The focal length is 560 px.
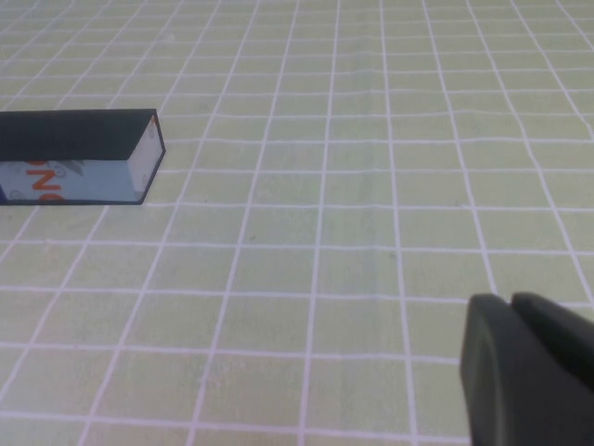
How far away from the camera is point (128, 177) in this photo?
1.189 feet

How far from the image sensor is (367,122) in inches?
16.89

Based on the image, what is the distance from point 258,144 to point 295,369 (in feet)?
0.653

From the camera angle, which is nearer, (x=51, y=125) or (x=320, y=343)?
(x=320, y=343)

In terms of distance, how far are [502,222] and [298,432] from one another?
0.181 m

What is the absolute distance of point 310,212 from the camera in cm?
35.7

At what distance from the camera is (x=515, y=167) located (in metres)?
0.375

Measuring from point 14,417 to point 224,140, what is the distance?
0.782 ft

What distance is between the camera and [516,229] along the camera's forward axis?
0.335 m

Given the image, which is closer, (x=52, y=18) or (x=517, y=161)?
(x=517, y=161)

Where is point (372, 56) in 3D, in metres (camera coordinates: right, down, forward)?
(0.073, -0.167, 0.529)

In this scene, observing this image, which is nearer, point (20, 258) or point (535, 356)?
point (535, 356)

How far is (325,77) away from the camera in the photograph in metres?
0.497

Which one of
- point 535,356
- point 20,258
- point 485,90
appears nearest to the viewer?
point 535,356

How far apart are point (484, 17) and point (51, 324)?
0.512m

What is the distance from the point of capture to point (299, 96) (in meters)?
0.469

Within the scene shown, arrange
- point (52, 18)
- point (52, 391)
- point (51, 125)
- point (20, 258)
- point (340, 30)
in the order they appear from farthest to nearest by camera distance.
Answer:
1. point (52, 18)
2. point (340, 30)
3. point (51, 125)
4. point (20, 258)
5. point (52, 391)

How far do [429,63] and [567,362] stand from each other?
46.3 centimetres

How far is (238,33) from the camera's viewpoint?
595mm

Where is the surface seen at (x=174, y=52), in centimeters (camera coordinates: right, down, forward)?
(-11.9, -18.1, 56.3)

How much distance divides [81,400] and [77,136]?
185 mm

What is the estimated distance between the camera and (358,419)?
0.248 metres

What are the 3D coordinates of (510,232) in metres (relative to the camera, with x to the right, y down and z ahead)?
(0.126, -0.001, 0.333)
